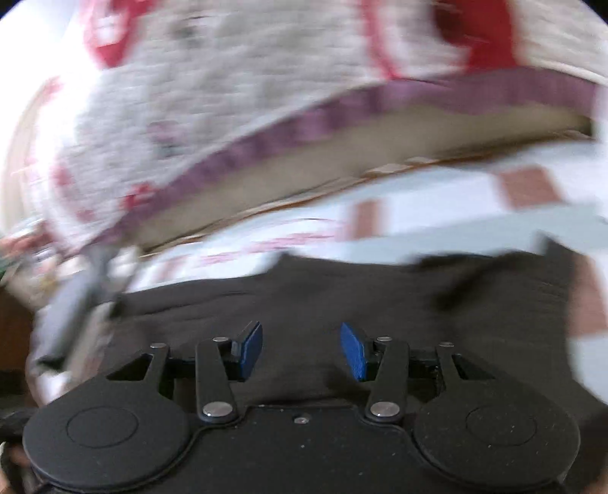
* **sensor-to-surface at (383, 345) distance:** 9 centimeters
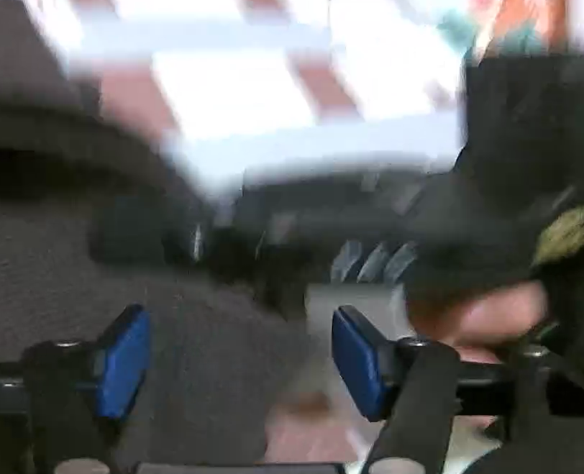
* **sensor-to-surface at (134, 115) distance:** 36 centimeters
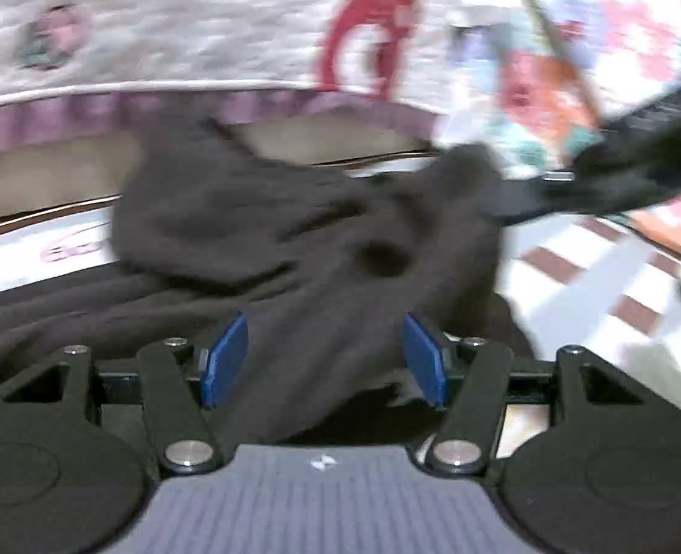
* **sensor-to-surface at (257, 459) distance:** 6 centimeters
